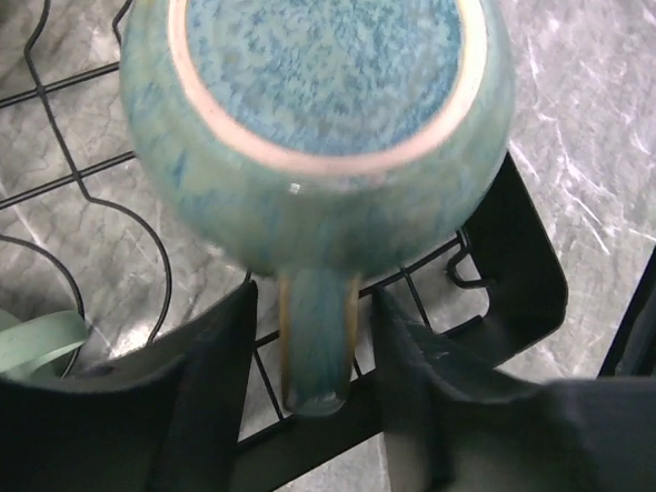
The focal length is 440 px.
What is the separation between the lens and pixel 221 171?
0.093 m

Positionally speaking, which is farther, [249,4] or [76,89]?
[76,89]

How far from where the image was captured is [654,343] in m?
0.227

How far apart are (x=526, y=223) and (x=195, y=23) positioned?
0.402 feet

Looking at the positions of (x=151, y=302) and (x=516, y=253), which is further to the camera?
(x=151, y=302)

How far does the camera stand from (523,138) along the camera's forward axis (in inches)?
9.14

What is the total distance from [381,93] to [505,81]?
3.6 centimetres

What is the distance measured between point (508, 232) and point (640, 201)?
5.37 inches

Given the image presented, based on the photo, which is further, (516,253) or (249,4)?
(516,253)

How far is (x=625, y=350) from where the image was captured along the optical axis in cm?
22.7

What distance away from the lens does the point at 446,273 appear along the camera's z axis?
214mm

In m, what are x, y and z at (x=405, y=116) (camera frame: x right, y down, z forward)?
(0.017, -0.029, 0.097)

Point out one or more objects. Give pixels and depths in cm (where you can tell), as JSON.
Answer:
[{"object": "black wire dish rack", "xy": [533, 285]}, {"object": "larger teal cup", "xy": [321, 109], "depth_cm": 9.4}]

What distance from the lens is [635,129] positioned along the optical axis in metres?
0.246

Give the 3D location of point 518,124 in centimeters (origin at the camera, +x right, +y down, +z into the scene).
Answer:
(10.3, -6.5, 23.3)

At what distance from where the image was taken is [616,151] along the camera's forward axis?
0.793 ft

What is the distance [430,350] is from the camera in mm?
90

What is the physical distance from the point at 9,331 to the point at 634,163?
299 millimetres
